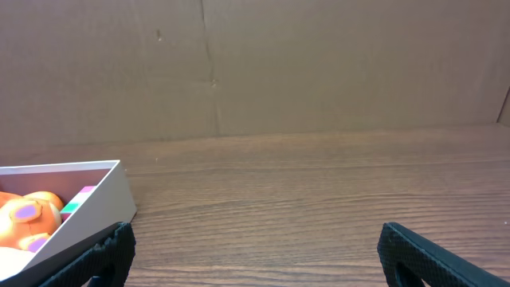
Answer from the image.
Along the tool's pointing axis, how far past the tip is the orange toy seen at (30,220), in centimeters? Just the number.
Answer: 14.9
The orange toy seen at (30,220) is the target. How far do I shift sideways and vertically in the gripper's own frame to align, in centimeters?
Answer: left 24.7 and down 12.5
